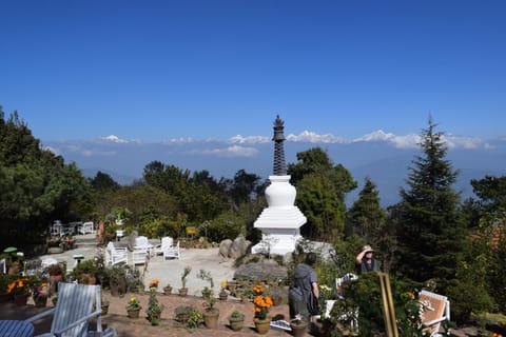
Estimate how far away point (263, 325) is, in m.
6.434
